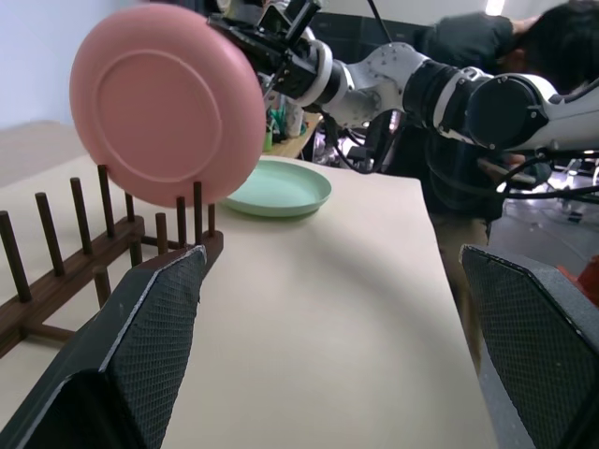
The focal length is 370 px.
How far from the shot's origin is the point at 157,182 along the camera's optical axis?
1.122 ft

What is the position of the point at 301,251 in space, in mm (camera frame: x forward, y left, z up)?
(428, -2, -29)

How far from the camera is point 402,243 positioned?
47.0cm

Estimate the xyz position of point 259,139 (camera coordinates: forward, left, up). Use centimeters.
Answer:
(33.1, 3.7, 7.8)

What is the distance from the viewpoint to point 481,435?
243 mm

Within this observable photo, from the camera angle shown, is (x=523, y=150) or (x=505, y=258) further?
(x=523, y=150)

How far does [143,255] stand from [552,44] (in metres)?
1.032

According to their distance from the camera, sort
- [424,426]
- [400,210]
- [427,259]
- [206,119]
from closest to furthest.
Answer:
[424,426], [206,119], [427,259], [400,210]

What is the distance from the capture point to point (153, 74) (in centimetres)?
29.9

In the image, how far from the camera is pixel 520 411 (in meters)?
0.076

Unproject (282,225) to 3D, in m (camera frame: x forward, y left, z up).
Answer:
(0.481, 0.024, 0.000)

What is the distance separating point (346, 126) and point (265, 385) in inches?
12.20

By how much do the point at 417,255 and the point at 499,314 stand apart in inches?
14.79

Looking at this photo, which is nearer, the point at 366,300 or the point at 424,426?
the point at 424,426

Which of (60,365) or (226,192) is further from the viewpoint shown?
(226,192)

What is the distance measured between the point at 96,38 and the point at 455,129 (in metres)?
0.335

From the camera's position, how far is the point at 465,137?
367 mm

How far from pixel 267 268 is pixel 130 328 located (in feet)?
1.078

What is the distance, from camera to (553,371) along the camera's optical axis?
6.6 centimetres

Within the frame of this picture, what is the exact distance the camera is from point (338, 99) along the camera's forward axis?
409 mm

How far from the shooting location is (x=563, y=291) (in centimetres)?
6.9

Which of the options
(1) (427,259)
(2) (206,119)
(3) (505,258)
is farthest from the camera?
(1) (427,259)

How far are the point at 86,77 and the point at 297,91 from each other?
194mm
